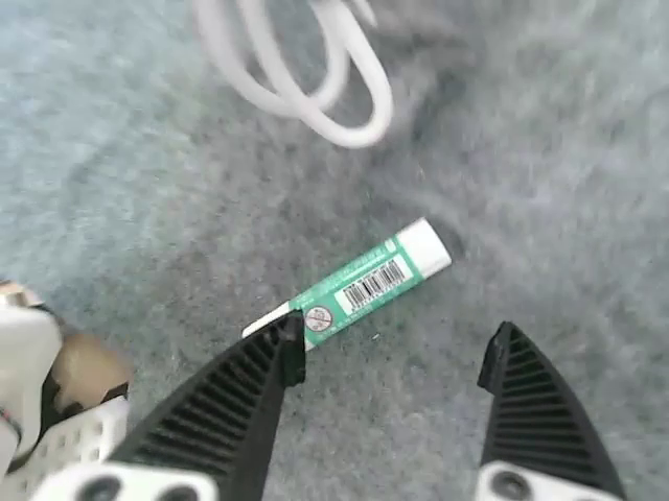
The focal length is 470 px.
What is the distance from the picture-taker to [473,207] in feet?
0.605

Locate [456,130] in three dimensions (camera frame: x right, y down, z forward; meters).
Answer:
(0.044, -0.048, 0.187)

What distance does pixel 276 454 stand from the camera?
19.2 cm

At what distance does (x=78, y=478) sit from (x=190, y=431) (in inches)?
0.76

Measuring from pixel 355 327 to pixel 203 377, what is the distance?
95mm

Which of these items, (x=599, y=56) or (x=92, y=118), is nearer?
(x=599, y=56)

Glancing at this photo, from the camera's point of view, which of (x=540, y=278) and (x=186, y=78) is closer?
(x=540, y=278)

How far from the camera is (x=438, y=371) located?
18.4 cm

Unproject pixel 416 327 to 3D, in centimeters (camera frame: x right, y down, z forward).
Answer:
(2.8, 3.0, 18.6)

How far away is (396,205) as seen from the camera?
189 millimetres

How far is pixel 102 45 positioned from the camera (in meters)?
0.214

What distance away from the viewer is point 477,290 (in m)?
0.182

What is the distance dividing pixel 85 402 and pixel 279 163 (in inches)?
5.19

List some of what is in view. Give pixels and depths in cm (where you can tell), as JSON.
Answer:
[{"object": "grey tabletop", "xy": [544, 156], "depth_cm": 18.1}, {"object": "green stick", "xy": [354, 284], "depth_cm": 17.2}, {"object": "white cord", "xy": [338, 73]}]

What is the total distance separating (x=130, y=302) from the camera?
20.5 cm

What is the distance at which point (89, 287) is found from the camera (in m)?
0.209

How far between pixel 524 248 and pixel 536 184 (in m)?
0.025
